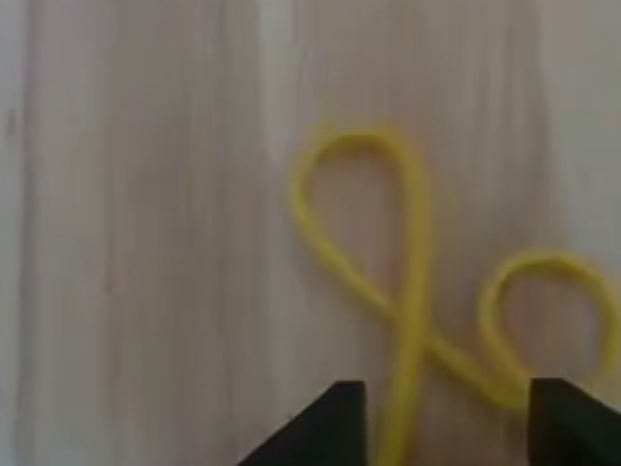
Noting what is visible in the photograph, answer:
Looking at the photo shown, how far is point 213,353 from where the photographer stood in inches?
4.60

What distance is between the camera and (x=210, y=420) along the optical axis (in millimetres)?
114

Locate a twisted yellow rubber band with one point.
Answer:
[415, 291]

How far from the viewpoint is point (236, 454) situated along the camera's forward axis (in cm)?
11.3

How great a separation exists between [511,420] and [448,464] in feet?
0.035

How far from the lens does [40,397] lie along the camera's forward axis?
115 mm

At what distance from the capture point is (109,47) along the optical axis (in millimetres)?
131

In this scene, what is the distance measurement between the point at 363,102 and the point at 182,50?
0.094 feet

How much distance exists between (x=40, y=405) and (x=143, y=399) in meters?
0.014

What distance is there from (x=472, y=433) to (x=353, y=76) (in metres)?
0.057

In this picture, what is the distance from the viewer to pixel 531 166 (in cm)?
12.6

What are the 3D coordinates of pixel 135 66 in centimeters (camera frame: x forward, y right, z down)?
(13.0, -2.6, -2.5)

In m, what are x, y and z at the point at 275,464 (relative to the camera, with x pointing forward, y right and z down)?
(0.079, -0.003, 0.022)

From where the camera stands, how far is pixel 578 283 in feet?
0.396

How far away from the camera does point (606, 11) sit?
0.135 meters
